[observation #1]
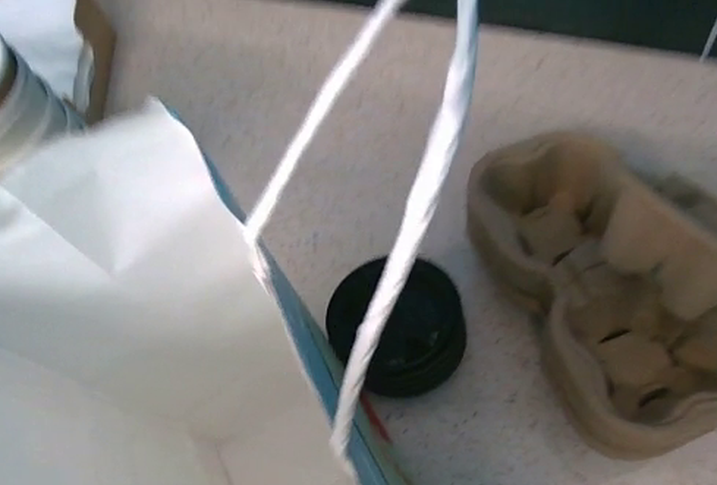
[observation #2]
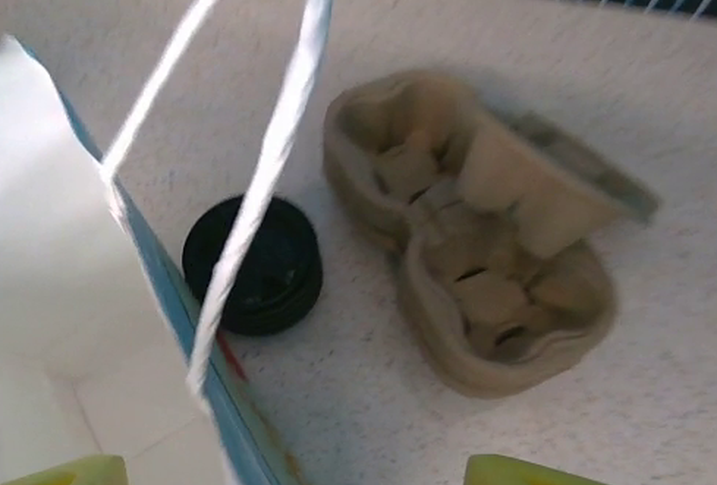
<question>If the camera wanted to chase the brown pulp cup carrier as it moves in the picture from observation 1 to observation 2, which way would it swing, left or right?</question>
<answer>Left</answer>
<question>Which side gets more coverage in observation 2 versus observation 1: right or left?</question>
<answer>Right</answer>
